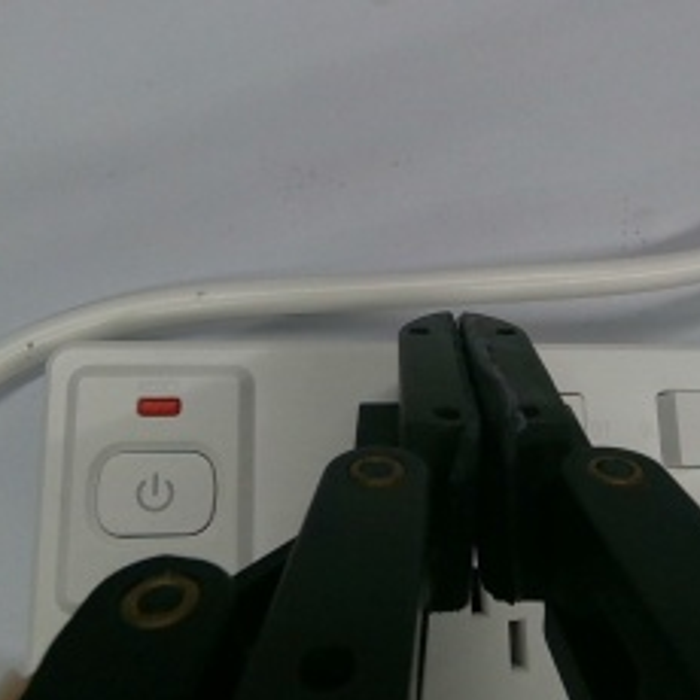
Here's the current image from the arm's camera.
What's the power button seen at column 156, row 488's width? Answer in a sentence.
To fit around the power button seen at column 156, row 488, the fingers should spread 1.2 cm.
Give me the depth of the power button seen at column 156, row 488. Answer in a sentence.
Along the camera's viewing axis, the power button seen at column 156, row 488 is 10.3 cm out.
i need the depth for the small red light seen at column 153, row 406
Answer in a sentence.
Measured from the camera, the small red light seen at column 153, row 406 is 10.6 cm away.
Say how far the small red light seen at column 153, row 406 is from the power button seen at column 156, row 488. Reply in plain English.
Straight-line distance, the small red light seen at column 153, row 406 to the power button seen at column 156, row 488: 1.3 cm.
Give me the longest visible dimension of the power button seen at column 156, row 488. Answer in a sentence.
The longest visible dimension of the power button seen at column 156, row 488 is 1.7 cm.
